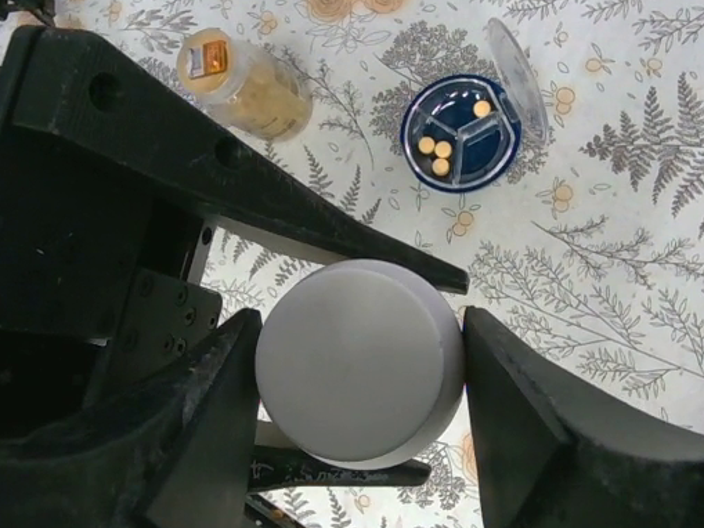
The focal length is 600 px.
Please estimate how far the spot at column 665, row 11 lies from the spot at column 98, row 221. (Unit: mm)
Approximately 345 mm.
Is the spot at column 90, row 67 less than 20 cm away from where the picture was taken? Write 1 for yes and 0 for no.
1
